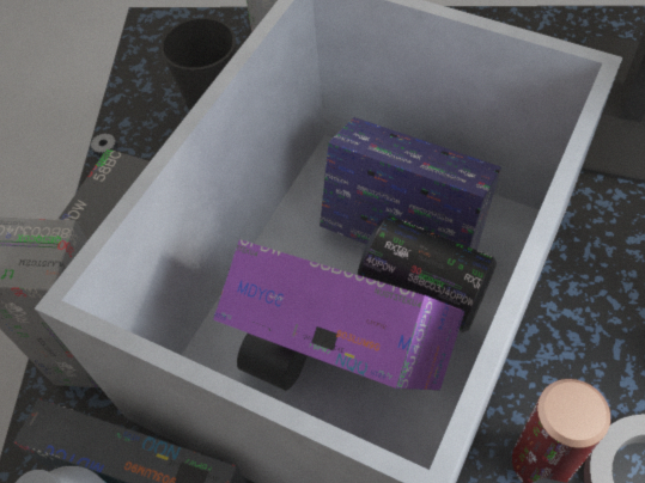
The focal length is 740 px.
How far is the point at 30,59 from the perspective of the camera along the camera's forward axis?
206.3 centimetres

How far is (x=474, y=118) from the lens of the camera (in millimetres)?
732

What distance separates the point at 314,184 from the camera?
83.1 cm

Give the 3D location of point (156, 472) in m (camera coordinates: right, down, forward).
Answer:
(-0.129, 0.180, 0.575)

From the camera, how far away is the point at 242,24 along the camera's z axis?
99.1 cm

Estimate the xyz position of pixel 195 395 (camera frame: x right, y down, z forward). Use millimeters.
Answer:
(-85, 103, 498)

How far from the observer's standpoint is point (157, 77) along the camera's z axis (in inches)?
37.26

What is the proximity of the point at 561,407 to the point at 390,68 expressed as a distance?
1.206 ft

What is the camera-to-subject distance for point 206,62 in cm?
87.7

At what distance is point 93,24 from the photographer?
2.127m

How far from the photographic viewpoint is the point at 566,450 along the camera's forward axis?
21.13 inches

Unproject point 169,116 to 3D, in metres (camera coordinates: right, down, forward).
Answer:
(-0.186, -0.152, 0.908)

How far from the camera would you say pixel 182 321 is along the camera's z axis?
2.301ft
